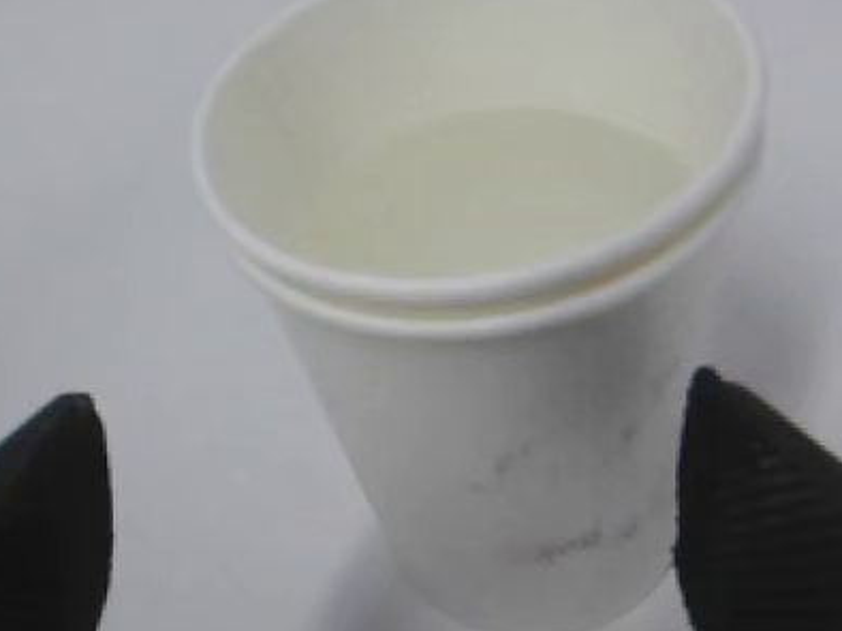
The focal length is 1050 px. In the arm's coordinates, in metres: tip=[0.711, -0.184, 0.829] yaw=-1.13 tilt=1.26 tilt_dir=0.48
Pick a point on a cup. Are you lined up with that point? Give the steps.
Cup: at (505, 396)
Spot straight below the gripper: (392, 444)
Gap right in the picture ≈ 0.013 m
Gap up in the picture ≈ 0.003 m
Picture right, in the arm's axes = (cos(yaw), sin(yaw)) = (cos(-1.13), sin(-1.13)) = (0.427, -0.904)
Picture up, in the arm's axes = (-sin(yaw), cos(yaw)) = (0.904, 0.427)
Move = gap right · picture right + gap up · picture up = 0.013 · (0.427, -0.904) + 0.003 · (0.904, 0.427) = (0.008, -0.010) m
Goal = tip + move = (0.711, -0.184) + (0.008, -0.010) = (0.719, -0.194) m
Length of the move = √(0.008² + (-0.010)²) = 0.013 m
Lined up (within 0.02 m)? 0.013 < 0.02, so yes
